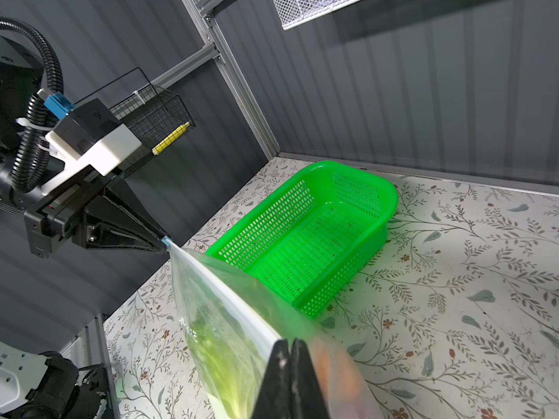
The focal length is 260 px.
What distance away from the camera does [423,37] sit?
1.374ft

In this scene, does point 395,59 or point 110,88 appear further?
point 110,88

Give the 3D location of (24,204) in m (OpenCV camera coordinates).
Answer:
(-0.232, -0.004, 0.251)

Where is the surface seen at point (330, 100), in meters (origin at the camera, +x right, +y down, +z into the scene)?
(0.130, -0.260, 0.657)

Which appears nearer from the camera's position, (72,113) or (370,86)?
(72,113)

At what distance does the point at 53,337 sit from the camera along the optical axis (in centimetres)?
72.6

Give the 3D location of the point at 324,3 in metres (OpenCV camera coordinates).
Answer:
(0.064, -0.274, 0.365)

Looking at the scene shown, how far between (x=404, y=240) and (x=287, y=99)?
0.514 metres

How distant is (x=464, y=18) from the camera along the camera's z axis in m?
0.365

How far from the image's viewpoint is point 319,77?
0.632 meters

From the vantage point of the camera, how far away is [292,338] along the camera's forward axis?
0.100m

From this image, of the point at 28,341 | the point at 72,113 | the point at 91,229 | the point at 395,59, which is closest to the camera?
the point at 72,113

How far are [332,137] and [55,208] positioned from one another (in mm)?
650

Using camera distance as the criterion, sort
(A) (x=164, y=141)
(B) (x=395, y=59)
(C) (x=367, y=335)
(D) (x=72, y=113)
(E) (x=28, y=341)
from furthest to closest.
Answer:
(E) (x=28, y=341) → (A) (x=164, y=141) → (B) (x=395, y=59) → (C) (x=367, y=335) → (D) (x=72, y=113)

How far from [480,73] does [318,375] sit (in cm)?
49.8

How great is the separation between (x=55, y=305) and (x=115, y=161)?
727 millimetres

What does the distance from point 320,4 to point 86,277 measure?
82.5 centimetres

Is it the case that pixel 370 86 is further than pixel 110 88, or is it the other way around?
pixel 110 88

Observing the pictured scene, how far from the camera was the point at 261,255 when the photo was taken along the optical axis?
23.74 inches

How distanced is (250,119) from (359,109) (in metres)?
0.435

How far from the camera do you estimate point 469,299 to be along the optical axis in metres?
0.353

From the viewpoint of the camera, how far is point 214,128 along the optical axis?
0.865m

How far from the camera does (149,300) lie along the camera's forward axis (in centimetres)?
70.7
